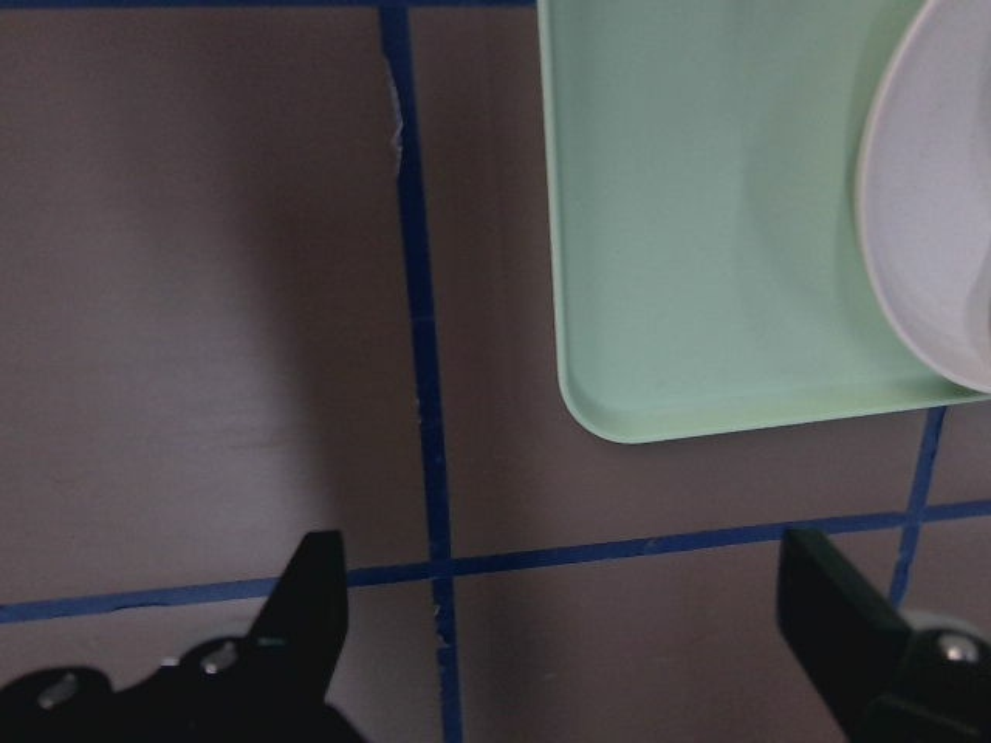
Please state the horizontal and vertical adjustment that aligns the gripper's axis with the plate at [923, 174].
right 0.153 metres, then up 0.088 metres
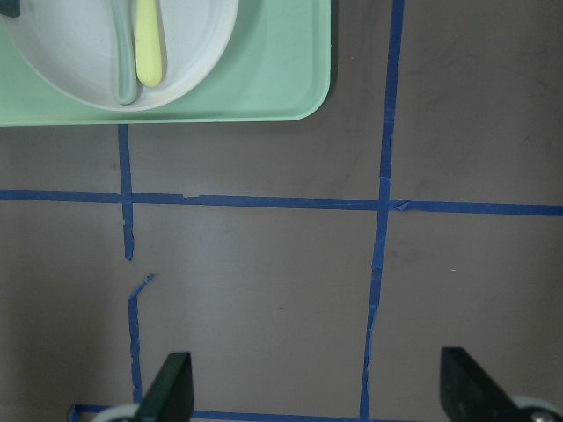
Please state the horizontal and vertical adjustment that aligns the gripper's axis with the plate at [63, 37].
left 0.206 metres, then up 0.190 metres
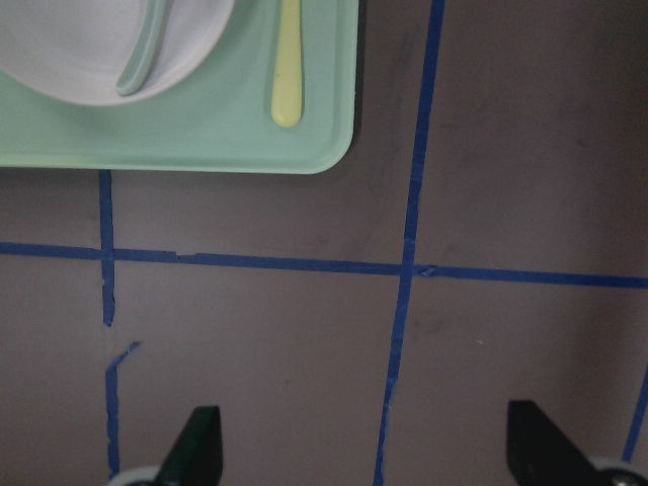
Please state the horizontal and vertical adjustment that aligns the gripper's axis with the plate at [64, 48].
left 0.201 metres, then up 0.179 metres
